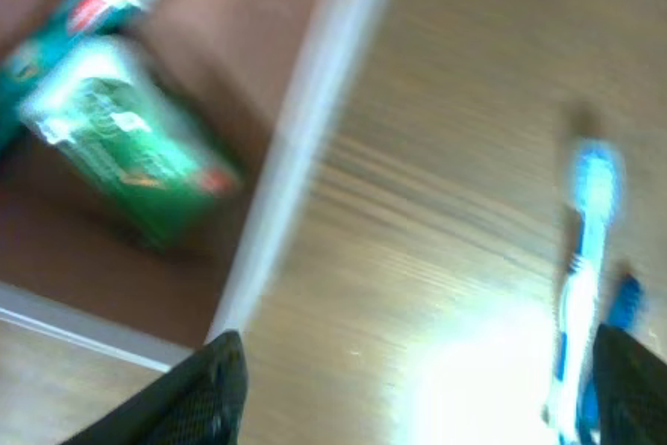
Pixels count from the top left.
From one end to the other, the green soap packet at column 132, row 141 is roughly 8.9 cm.
